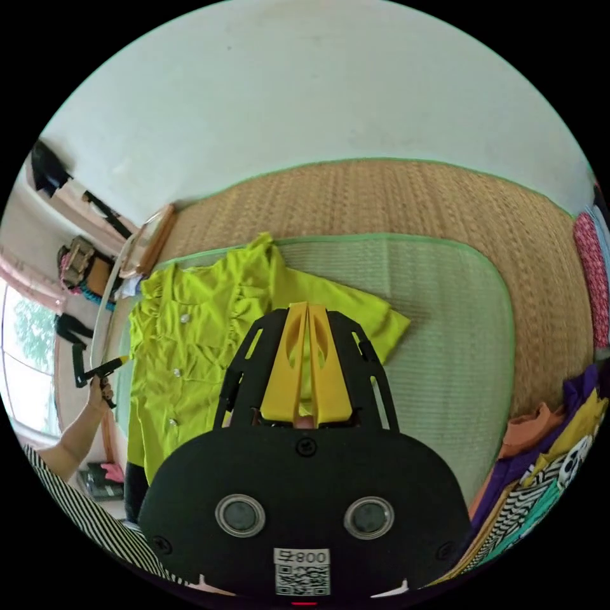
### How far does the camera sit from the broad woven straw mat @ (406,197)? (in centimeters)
About 32.0 centimeters

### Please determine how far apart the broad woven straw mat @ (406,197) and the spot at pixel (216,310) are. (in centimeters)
About 50.7 centimeters

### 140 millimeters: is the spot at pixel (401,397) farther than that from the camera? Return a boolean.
True

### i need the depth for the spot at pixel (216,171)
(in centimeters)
About 50.8 centimeters

